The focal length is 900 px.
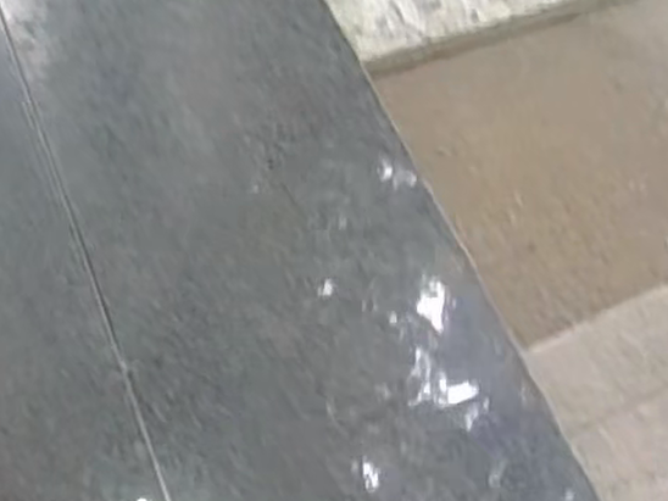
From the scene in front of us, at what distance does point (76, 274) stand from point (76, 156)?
9.3cm

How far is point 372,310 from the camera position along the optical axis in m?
0.594

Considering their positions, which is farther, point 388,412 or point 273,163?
point 273,163

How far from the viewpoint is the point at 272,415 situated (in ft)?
1.859

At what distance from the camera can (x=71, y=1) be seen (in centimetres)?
70.6

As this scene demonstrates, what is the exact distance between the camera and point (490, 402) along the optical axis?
563mm

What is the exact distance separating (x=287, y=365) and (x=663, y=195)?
1.086 ft

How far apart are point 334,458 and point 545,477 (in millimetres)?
128

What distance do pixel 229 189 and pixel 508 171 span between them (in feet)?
0.720

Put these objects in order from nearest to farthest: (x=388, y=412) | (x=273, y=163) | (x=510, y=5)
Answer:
1. (x=388, y=412)
2. (x=273, y=163)
3. (x=510, y=5)

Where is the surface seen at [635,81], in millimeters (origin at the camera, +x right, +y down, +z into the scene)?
(250, -141, 740)

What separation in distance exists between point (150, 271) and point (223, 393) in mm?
97

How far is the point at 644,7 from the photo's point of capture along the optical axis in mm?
772

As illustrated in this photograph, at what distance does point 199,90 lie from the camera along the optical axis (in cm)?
66.6

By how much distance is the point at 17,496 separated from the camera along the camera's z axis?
540 mm

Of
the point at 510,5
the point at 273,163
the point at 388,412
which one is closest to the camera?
the point at 388,412

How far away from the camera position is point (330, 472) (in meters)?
0.550

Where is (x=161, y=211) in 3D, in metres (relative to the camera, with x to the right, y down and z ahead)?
(-0.118, -0.027, 0.621)

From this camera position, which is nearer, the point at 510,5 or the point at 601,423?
the point at 601,423

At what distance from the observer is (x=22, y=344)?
22.86 inches

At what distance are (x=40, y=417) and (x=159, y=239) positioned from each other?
13.6 cm

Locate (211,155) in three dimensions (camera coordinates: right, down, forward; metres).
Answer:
(-0.087, -0.068, 0.641)

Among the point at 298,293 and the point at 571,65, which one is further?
the point at 571,65
